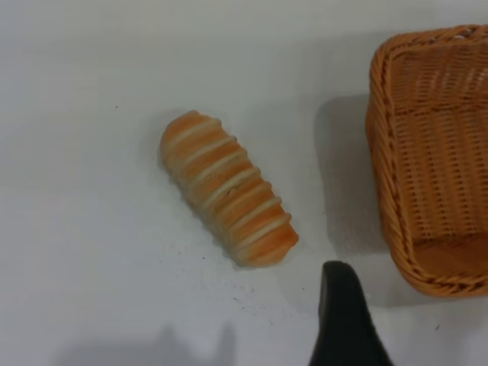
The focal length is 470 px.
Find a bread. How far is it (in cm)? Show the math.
Pixel: (221, 183)
Endpoints: (174, 119), (279, 260)
Size in the image = √((279 - 174)² + (260 - 119)²) = 176 px
True size ≈ 11.8 cm
Distance = focal length × true size / size in the image = 470 × 11.8 / 176 = 31.5 cm
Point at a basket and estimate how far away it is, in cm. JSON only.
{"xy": [428, 116], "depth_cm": 39.5}
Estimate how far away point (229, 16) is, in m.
0.395
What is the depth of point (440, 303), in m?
0.351
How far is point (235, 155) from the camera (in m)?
0.312
